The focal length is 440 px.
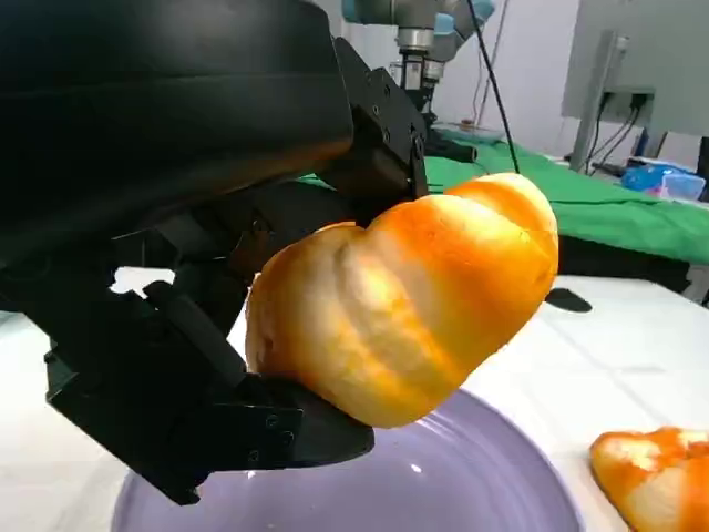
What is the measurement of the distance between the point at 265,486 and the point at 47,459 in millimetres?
111

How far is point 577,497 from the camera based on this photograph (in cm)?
23.3

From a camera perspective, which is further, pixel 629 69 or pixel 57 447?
pixel 629 69

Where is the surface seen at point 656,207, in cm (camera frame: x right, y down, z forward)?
(39.9, -8.1, 58.2)

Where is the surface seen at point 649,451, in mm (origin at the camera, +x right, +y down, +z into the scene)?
(152, 97, 226)

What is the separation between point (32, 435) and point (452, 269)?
250 millimetres

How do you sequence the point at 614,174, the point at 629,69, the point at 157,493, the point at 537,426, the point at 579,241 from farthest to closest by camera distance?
the point at 614,174 > the point at 629,69 > the point at 579,241 > the point at 537,426 > the point at 157,493

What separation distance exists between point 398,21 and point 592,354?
70.5cm

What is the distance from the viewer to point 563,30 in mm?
1502

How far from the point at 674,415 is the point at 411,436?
20.7 centimetres

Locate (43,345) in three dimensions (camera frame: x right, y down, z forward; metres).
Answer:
(-0.222, 0.055, 0.302)

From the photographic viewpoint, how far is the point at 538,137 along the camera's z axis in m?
1.623

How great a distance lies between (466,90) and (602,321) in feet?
4.156

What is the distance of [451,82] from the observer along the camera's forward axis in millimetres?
1500

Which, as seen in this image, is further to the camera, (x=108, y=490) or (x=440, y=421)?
(x=440, y=421)

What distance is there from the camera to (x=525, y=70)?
5.035 feet

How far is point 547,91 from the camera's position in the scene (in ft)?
5.153

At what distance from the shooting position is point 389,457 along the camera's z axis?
0.238 meters

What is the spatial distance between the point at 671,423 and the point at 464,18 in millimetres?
948

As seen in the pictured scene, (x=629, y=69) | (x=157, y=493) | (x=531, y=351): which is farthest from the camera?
(x=629, y=69)

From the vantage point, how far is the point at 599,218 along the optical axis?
55.6 cm

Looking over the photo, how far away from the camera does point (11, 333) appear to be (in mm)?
310

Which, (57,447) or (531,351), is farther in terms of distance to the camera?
(531,351)
